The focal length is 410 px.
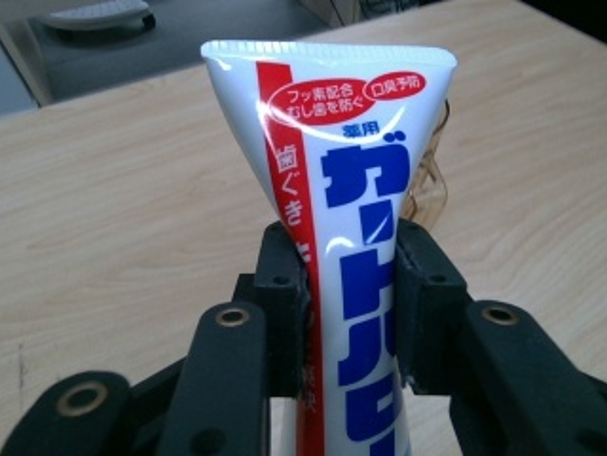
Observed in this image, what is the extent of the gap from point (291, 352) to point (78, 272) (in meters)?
0.264

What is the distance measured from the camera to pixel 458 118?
0.400 meters

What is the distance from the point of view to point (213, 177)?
1.148ft

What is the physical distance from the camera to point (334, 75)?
3.27 inches

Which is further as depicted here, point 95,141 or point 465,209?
point 95,141

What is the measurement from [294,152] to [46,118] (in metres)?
0.416

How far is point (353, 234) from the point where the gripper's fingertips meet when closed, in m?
0.029

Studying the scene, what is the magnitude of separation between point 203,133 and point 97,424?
1.177ft

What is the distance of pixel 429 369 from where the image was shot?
81 millimetres

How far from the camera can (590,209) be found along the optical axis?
32.7cm

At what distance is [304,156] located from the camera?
8.3 cm

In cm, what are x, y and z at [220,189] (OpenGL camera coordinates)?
(-6.9, 3.2, -34.2)

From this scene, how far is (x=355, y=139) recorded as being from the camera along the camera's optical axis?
0.273 feet

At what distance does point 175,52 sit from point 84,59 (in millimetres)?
371

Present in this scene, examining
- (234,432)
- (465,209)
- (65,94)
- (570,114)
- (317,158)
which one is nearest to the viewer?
(234,432)

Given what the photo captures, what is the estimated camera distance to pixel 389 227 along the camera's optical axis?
3.45 inches

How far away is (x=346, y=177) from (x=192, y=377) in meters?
0.048

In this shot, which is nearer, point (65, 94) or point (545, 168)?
point (545, 168)

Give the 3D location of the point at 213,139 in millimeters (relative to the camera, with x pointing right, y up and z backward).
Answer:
(-84, 82, -381)

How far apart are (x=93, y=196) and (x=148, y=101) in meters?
0.132

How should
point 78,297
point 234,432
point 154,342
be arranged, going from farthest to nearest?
point 78,297
point 154,342
point 234,432

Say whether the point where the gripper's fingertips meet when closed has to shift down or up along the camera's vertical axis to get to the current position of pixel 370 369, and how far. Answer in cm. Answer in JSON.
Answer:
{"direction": "down", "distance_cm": 2.3}

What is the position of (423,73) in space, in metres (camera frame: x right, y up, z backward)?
(0.025, 0.032, -0.086)

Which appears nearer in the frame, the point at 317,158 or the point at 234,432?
the point at 234,432

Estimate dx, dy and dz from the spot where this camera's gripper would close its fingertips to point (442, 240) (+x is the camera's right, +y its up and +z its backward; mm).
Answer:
(96, -2, -195)

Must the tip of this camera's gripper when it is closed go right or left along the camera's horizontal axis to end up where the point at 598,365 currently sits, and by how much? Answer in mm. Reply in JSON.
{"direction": "right", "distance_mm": 171}

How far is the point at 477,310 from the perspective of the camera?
0.238 feet
